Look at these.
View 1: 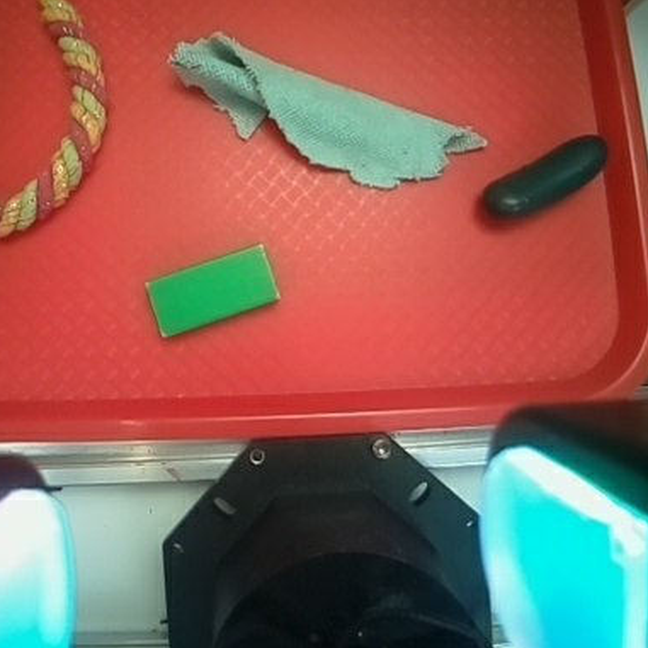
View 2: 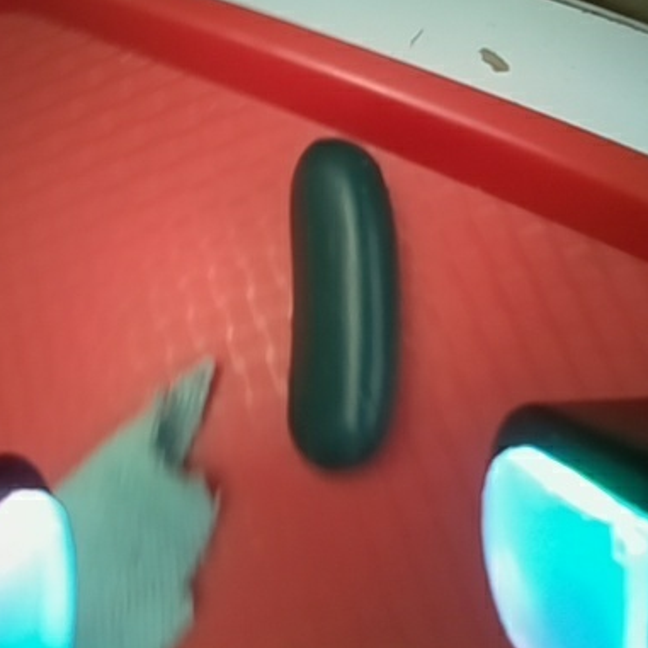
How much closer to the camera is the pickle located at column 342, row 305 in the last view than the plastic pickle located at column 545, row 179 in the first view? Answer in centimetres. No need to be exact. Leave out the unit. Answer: 16
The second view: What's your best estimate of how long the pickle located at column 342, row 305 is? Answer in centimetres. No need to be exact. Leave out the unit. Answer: 8
